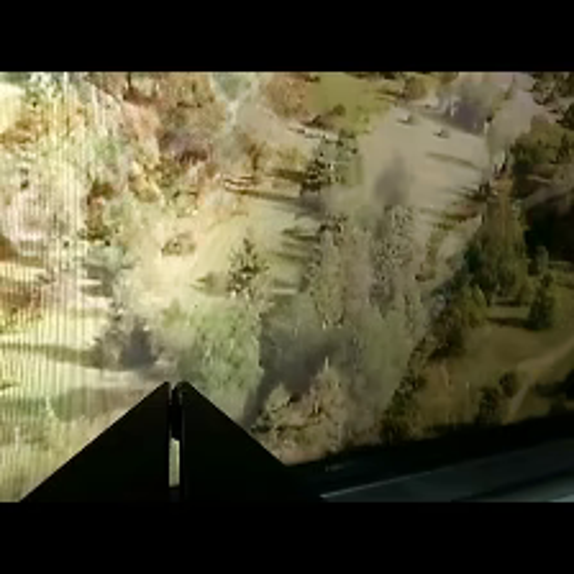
[INFO] distance camera to the spot at (98, 308): 28.2 cm
[INFO] nearest to cam (the spot at (193, 185)|the spot at (518, 285)): the spot at (193, 185)
[INFO] farther from camera (the spot at (316, 454) vs the spot at (44, 301)): the spot at (316, 454)
[INFO] the spot at (162, 462) distance from lens: 13.1 cm
[INFO] est. distance the spot at (316, 454) to the spot at (193, 185): 17.2 cm
